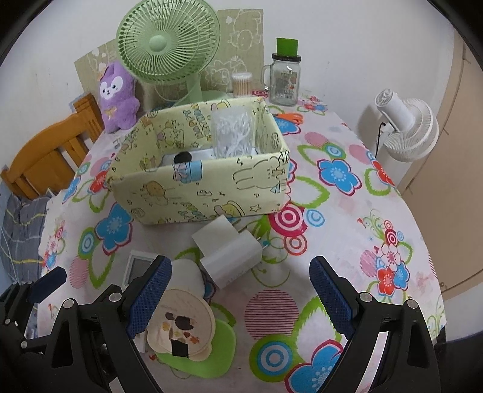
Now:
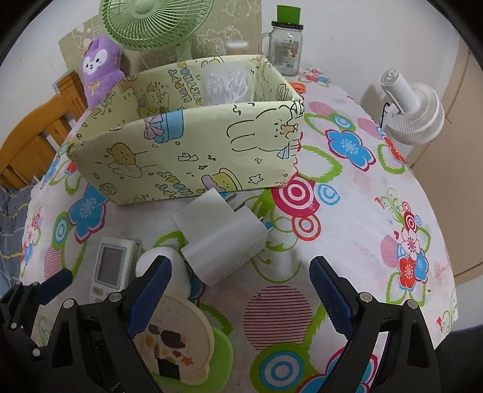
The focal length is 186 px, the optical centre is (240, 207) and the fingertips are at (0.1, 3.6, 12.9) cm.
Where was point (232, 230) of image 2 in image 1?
[237, 247]
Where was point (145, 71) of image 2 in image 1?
[163, 109]
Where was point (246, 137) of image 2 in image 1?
[247, 180]
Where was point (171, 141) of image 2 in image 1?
[193, 182]
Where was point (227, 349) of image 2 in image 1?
[230, 337]
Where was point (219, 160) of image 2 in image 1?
[227, 196]
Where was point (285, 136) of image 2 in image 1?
[276, 177]
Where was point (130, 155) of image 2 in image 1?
[160, 190]
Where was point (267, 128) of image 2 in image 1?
[262, 172]
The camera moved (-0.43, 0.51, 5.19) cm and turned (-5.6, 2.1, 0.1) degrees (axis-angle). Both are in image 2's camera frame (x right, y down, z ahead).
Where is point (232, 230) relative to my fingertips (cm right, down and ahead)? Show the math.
Match in image 1: (237, 247)
Lens distortion: small
Without the rotation = (237, 247) rotated by (5.6, -2.1, -0.1) degrees = (230, 228)
Parallax in x = 230 − 232 = -2 px, too small to triangulate
Estimated depth ≈ 12.3 cm
Right of the camera = (x − centre x) × depth / focal length = (232 − 240) × 12.3 / 186 = -0.5 cm
Down from the camera = (y − centre y) × depth / focal length = (230 − 207) × 12.3 / 186 = 1.5 cm
Offset = (right, down, depth) − fingertips = (-0.5, 1.5, 12.3) − (0.1, 3.6, 12.9) = (-0.6, -2.1, -0.6) cm
Between the fingers? no
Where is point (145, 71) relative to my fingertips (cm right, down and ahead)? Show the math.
Match in image 1: (163, 109)
Lens distortion: too large to triangulate
Estimated depth ≈ 17.4 cm
Right of the camera ≈ -12.5 cm
Down from the camera ≈ -17.9 cm
Offset = (right, down, depth) − fingertips = (-12.5, -17.9, 17.4) − (0.1, 3.6, 12.9) = (-12.6, -21.5, 4.5) cm
Between the fingers? no
